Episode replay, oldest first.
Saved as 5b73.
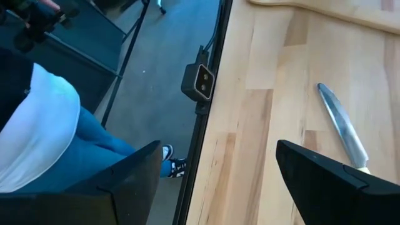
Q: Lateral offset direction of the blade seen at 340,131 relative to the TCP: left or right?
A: right
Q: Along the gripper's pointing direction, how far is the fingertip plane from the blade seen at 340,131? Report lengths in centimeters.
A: 11.3 cm
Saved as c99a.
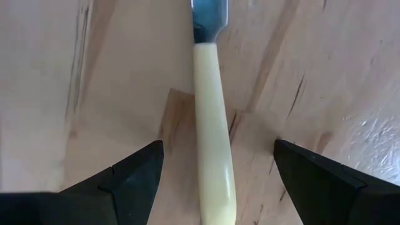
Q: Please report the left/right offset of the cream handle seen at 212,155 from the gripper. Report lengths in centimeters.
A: left: 0.6 cm
